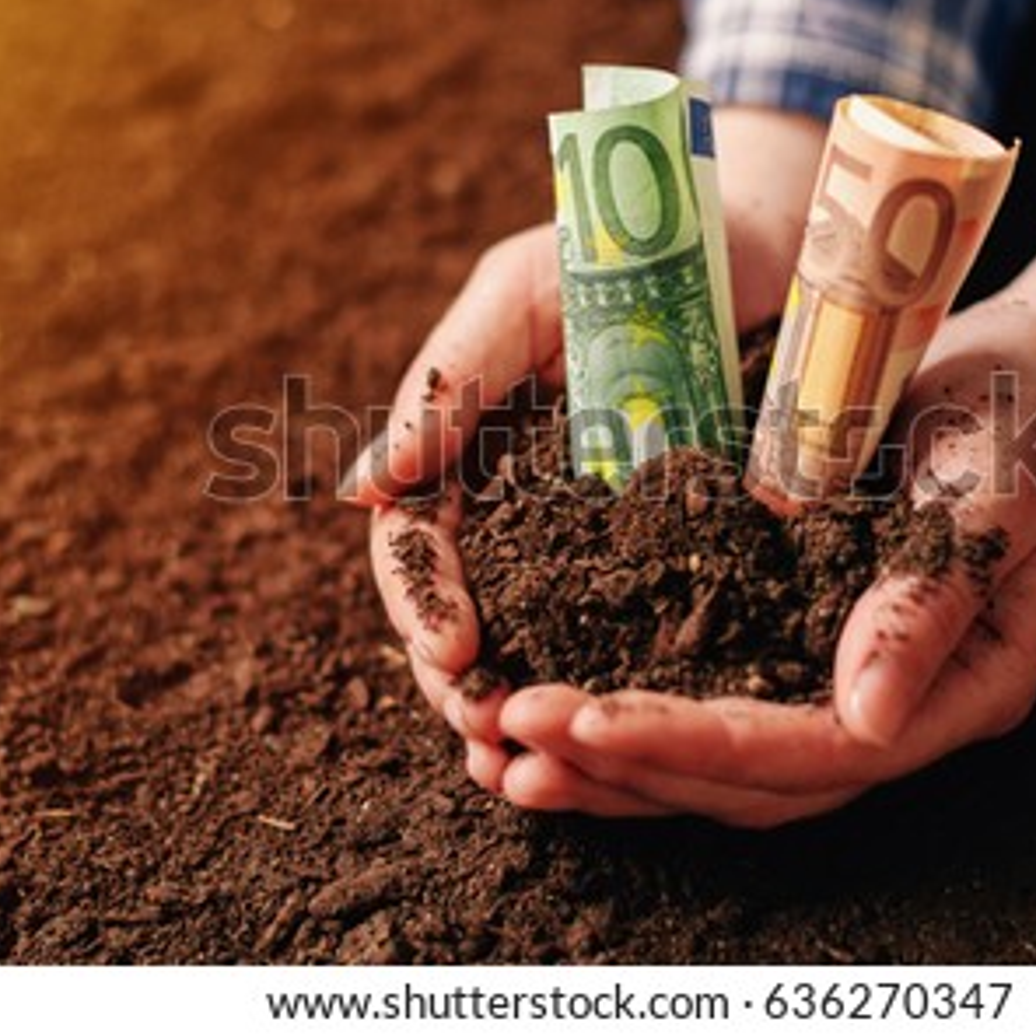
For this image, is the rolled banknote at 642,274 less than 20 centimeters away from the camera? (Y/N)

N

I'm wondering how far the rolled banknote at 642,274 is from the spot at pixel 701,390. [centimetres] Use a full sentence.

A string stretched from the spot at pixel 701,390 to the rolled banknote at 642,274 would measure 2.2 centimeters.

From where the camera sits, does the spot at pixel 701,390 lie nearer than the spot at pixel 159,495? (Y/N)

Y

The spot at pixel 211,607 — depth in centimetres? Use a full sentence.

The range from the camera to the spot at pixel 211,607 is 45.2 centimeters.

Please report the distance between the lens and the spot at pixel 589,299. [centimetres] Use a full sentence.

The spot at pixel 589,299 has a depth from the camera of 39.6 centimeters.

